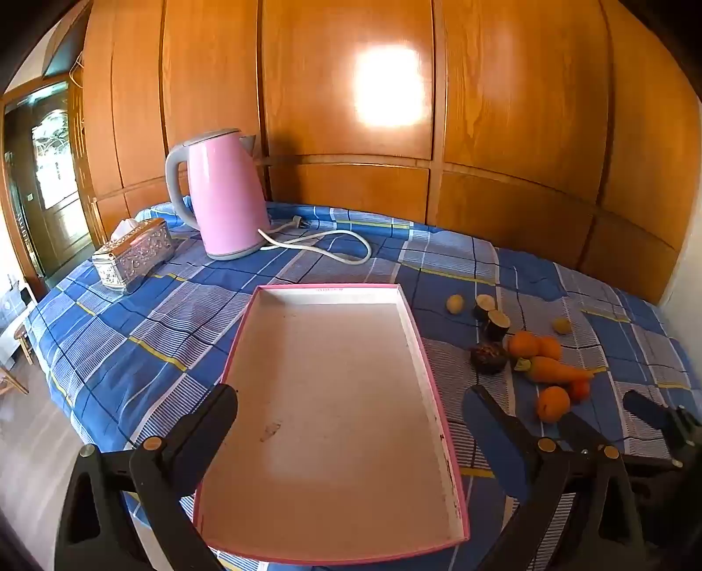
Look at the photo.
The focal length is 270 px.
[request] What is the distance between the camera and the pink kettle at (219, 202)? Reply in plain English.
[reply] Along the camera's viewing axis, the pink kettle at (219, 202) is 41.3 cm out.
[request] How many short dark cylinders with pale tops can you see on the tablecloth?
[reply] There are two short dark cylinders with pale tops.
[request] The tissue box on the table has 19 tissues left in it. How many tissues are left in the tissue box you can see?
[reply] 19 tissues
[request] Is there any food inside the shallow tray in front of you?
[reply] No, it's empty.
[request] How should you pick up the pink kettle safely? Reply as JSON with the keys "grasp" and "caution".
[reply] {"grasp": "Hold it firmly by the grey handle and keep it upright", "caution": "It may hold hot water, so move slowly and avoid snagging the white cable"}
